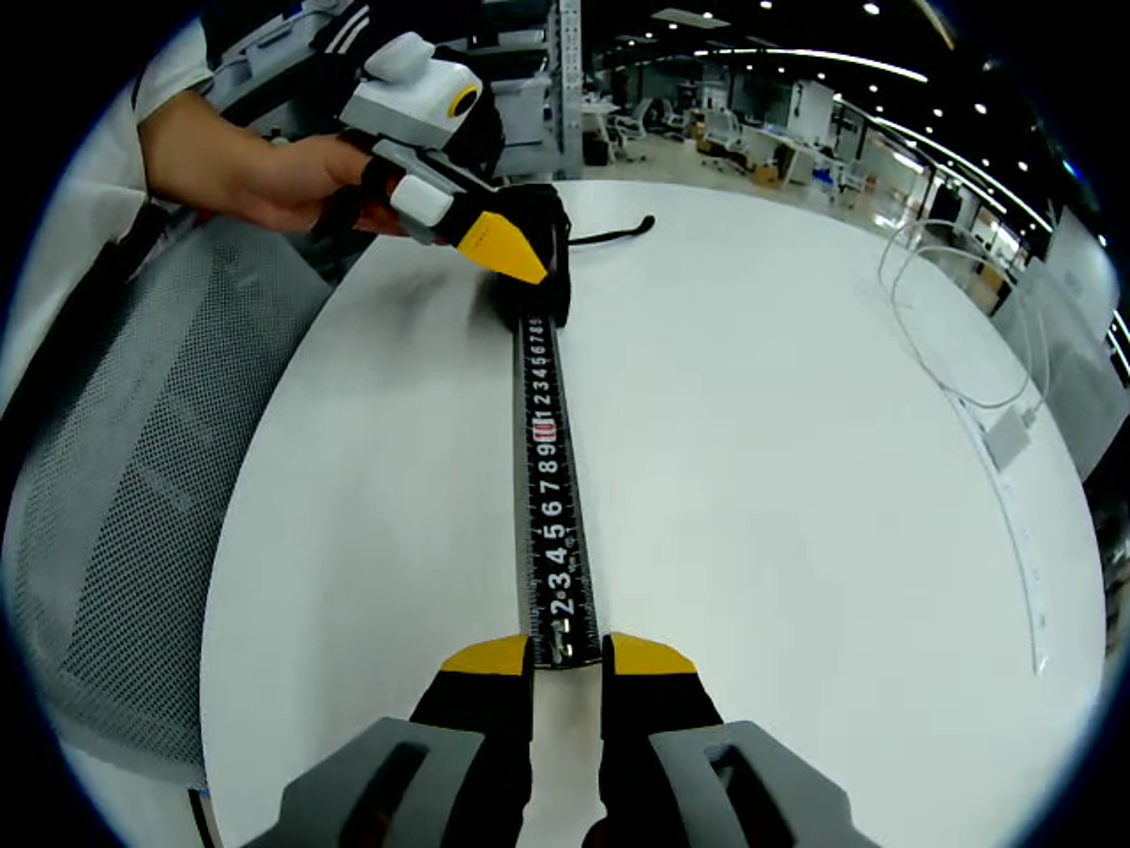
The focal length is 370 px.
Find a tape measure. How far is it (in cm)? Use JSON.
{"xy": [558, 582], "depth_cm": 12.2}
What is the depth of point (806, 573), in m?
0.141
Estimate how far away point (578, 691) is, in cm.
11.7
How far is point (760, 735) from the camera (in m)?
0.047
